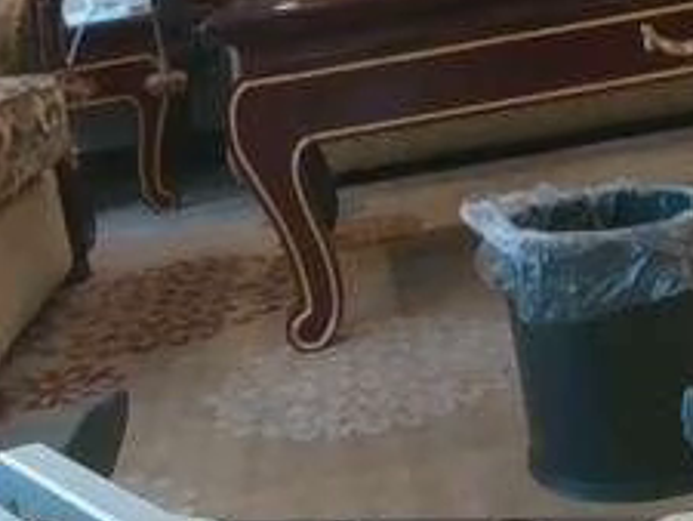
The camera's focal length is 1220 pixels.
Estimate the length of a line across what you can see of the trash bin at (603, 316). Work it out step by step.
True span ~ 33.4 cm
Edge pixels: (595, 190), (616, 498)
Span in the image = sqrt((616 - 595)**2 + (498 - 190)**2) = 309 px
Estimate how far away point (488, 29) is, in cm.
175.3
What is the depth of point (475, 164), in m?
3.04
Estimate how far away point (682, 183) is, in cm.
244.7
